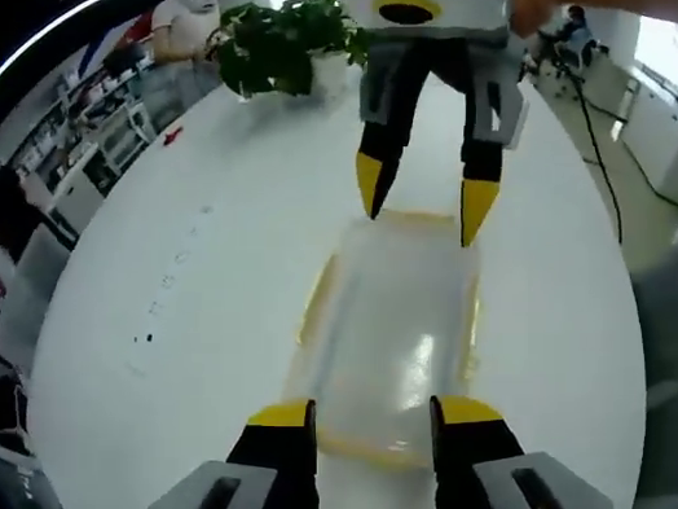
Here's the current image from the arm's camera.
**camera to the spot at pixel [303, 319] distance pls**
Its depth is about 10.2 inches.

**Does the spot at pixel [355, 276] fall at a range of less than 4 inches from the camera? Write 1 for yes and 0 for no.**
0

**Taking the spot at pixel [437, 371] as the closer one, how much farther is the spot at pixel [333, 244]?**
It's 3.9 inches deeper.

